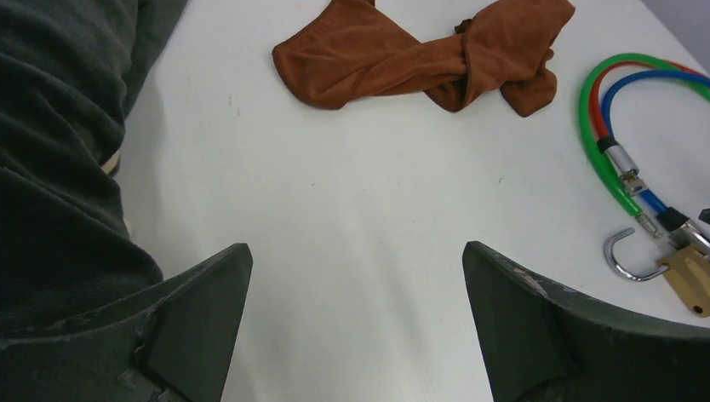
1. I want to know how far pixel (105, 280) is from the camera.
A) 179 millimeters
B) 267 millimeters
A
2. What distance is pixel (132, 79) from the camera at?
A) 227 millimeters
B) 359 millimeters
B
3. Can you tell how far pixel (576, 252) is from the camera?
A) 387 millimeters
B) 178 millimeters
A
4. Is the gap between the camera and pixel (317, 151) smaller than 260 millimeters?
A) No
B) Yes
A
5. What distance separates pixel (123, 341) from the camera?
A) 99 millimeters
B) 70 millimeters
B
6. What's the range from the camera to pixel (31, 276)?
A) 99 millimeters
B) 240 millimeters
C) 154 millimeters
C
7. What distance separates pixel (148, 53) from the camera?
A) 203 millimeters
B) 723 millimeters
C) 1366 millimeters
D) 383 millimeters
D
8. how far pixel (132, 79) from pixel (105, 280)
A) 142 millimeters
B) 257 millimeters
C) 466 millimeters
B
